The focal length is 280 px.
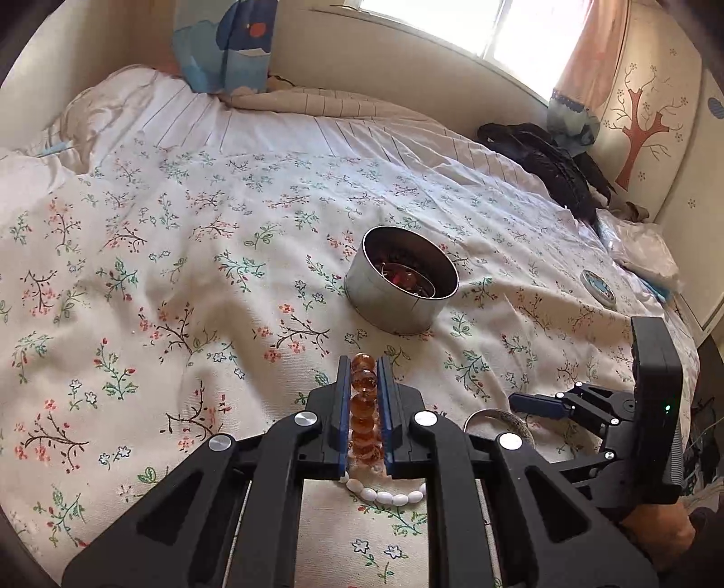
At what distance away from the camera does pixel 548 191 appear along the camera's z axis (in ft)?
2.585

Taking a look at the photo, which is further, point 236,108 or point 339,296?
point 236,108

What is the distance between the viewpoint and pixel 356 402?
0.121 m

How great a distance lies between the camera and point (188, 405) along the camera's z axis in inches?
5.61

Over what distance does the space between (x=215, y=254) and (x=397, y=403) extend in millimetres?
202

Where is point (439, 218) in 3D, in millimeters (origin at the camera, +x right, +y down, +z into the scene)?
(118, -113, 391)

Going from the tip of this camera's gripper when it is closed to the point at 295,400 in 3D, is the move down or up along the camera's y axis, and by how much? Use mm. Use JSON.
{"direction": "down", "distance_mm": 32}

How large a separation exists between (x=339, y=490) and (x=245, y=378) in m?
0.092

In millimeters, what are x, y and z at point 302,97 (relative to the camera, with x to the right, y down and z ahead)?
(-171, -596, 680)

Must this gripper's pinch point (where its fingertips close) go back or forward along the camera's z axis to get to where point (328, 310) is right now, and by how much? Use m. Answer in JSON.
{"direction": "forward", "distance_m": 0.100}

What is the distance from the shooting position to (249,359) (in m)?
0.175

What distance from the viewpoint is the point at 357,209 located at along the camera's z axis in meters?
0.353

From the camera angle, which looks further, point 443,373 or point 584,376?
point 584,376

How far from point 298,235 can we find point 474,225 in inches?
11.34

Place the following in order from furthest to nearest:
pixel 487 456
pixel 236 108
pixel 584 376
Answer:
pixel 236 108 → pixel 584 376 → pixel 487 456

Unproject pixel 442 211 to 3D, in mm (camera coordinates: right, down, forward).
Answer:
(129, -128, 406)

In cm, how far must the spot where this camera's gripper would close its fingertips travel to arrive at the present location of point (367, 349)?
8.5

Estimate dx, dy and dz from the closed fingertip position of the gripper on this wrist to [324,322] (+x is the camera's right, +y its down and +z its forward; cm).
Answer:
(-2.8, -1.2, 9.0)

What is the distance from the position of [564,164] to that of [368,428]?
3.899 ft

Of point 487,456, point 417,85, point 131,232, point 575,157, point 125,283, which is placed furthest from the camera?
point 575,157

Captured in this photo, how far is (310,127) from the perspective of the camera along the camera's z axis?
2.004 feet

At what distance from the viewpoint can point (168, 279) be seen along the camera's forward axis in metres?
0.209

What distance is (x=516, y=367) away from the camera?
238mm

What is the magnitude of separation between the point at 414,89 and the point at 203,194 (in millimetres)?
984

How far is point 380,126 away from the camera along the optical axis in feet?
2.328

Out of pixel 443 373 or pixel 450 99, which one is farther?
pixel 450 99

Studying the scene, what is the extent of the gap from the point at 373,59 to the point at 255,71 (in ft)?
1.478
